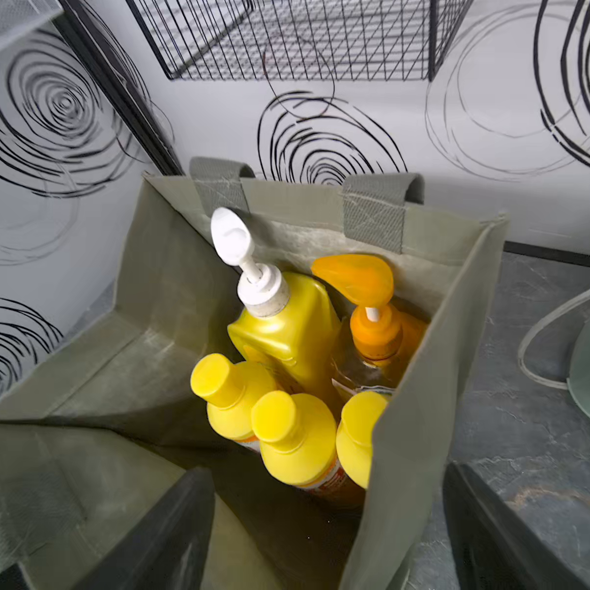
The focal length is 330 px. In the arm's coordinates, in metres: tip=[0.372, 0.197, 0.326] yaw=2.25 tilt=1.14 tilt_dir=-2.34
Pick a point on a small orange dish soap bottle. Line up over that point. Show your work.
Small orange dish soap bottle: pixel (378, 340)
Where the gripper would land: (404, 546)
Offset right in the picture: about 0.011 m, after correcting for the viewing angle (in raw pixels, the point is left of the landing spot)
Offset up in the picture: about 0.091 m
Picture right, in the arm's axes = (cos(yaw), sin(yaw)) = (cos(2.25), sin(2.25)) = (-0.628, 0.778)
Picture up, in the arm's axes = (-sin(yaw), cos(yaw)) = (-0.778, -0.628)
Move = offset right * picture right + offset up * picture up = 0.011 * (-0.628, 0.778) + 0.091 * (-0.778, -0.628) = (-0.078, -0.049) m
Goal = tip + move = (0.372, 0.197) + (-0.078, -0.049) = (0.294, 0.148) m
Length of the move = sqrt((-0.078)^2 + (-0.049)^2) = 0.092 m
Lined up to begin with (within 0.02 m)? 0.092 >= 0.02, so no
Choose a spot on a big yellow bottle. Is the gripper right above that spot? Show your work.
Big yellow bottle: pixel (283, 333)
Where the gripper would land: (404, 546)
Offset right in the picture: about -0.059 m
Offset up in the picture: about 0.109 m
Picture right, in the arm's axes = (cos(yaw), sin(yaw)) = (cos(2.25), sin(2.25)) = (-0.628, 0.778)
Picture up, in the arm's axes = (-sin(yaw), cos(yaw)) = (-0.778, -0.628)
Move = offset right * picture right + offset up * picture up = -0.059 * (-0.628, 0.778) + 0.109 * (-0.778, -0.628) = (-0.048, -0.114) m
Goal = tip + move = (0.372, 0.197) + (-0.048, -0.114) = (0.324, 0.083) m
Length of the move = sqrt((-0.048)^2 + (-0.114)^2) = 0.124 m
Lined up (within 0.02 m)? 0.124 >= 0.02, so no
